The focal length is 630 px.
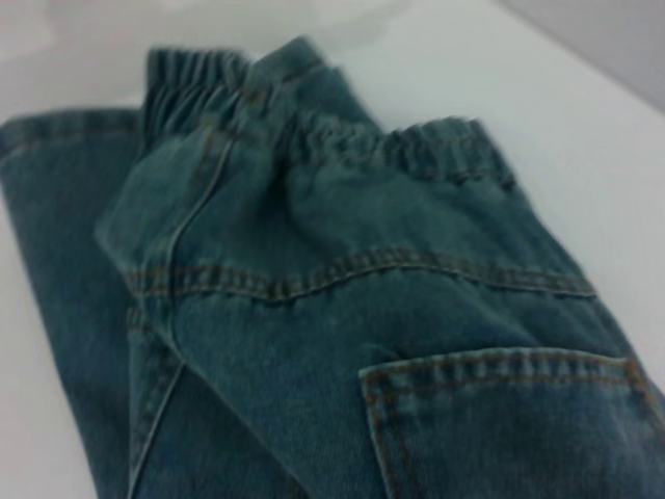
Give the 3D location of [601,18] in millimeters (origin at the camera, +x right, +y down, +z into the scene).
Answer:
(131, -117, 319)

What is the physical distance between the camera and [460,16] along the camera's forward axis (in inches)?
14.39

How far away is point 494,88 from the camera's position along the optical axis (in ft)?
1.111

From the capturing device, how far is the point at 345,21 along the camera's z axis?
1.209 feet

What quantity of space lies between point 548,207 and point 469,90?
8.0cm

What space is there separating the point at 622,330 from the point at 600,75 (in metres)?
0.146

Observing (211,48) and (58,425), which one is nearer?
(58,425)

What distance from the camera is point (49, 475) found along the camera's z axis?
9.94 inches

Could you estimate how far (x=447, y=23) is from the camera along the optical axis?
36.3 cm

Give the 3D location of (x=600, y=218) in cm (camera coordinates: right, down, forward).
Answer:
(12.2, -1.5, 29.8)

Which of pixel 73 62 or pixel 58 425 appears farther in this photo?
pixel 73 62

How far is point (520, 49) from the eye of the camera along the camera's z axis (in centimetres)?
35.0

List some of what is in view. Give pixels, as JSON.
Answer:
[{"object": "waist", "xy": [416, 146]}, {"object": "stitched pocket", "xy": [499, 417]}]

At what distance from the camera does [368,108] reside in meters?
0.335

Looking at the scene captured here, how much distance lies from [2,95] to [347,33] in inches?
7.73

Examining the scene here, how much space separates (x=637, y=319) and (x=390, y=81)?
0.569ft

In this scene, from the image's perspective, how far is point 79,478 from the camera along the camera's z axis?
251 mm
